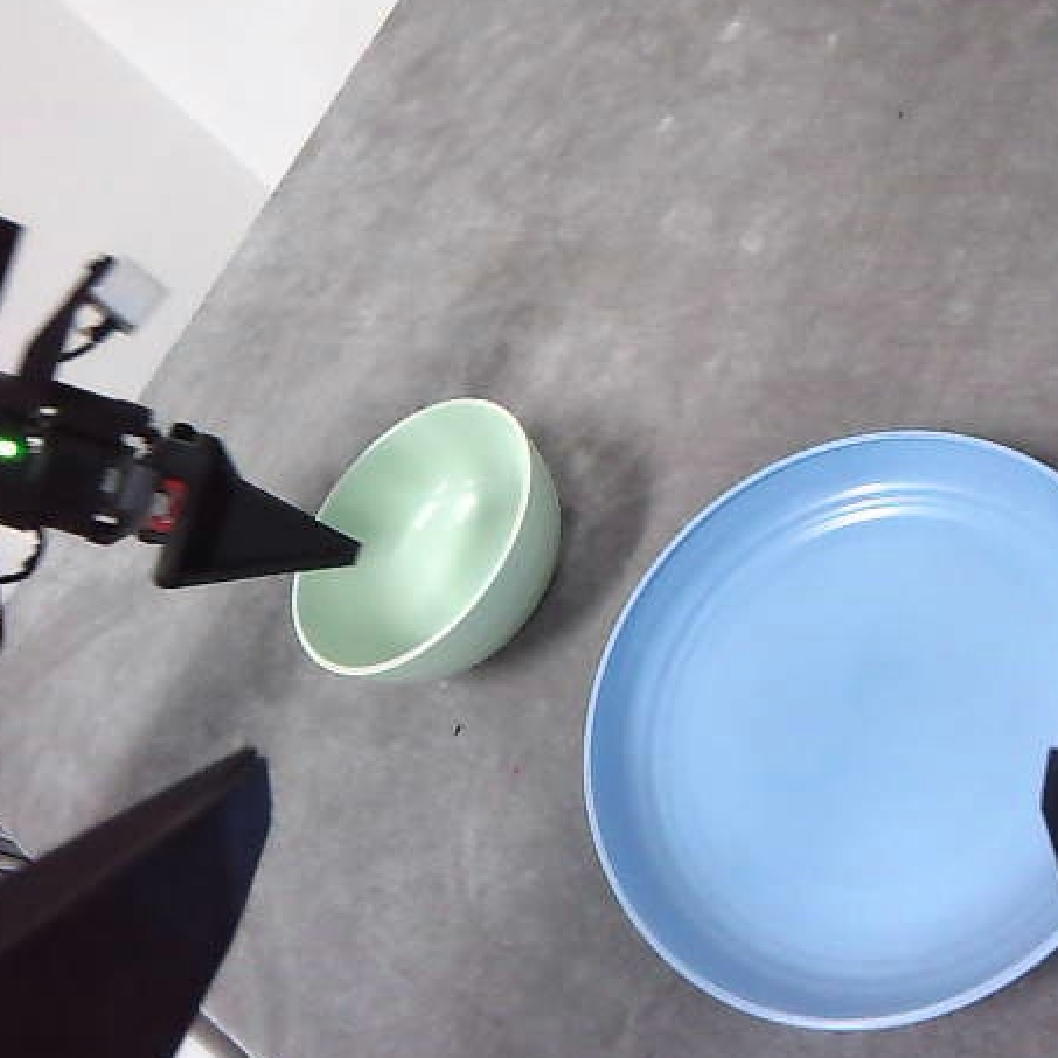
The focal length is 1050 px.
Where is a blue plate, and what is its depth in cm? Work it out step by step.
Position in the image: (886, 729)
Edge pixels: (712, 996), (1034, 459)
Size in the image = √((1034 − 712)² + (996 − 459)²) = 626 px
Actual size ≈ 19.5 cm
Distance = focal length × actual size / size in the image = 1050 × 19.5 / 626 = 32.7 cm
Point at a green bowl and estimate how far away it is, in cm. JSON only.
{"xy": [433, 543], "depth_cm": 53.2}
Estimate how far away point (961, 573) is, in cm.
36.1
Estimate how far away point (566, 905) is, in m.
0.387
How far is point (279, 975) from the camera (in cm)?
44.6
